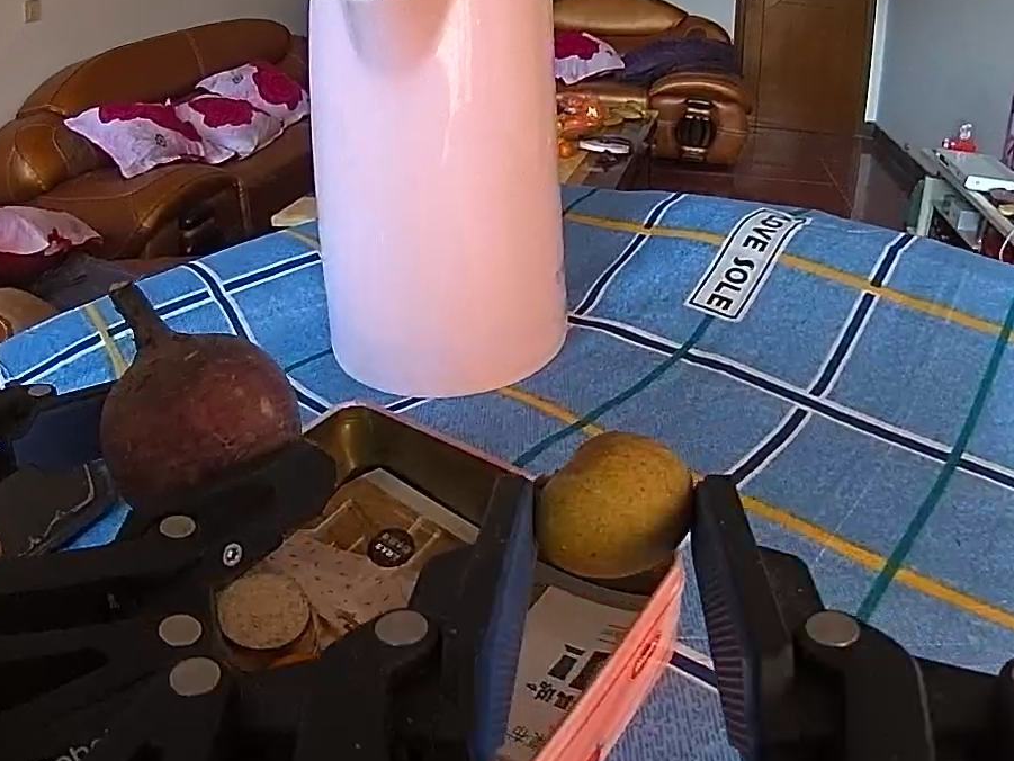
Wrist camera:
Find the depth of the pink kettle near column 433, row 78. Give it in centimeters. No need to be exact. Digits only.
28

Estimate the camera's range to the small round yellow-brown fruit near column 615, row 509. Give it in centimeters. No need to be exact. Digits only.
11

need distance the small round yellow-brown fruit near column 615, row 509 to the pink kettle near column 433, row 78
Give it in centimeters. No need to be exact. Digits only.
23

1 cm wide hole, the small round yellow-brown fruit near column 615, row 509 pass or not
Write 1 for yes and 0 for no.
0

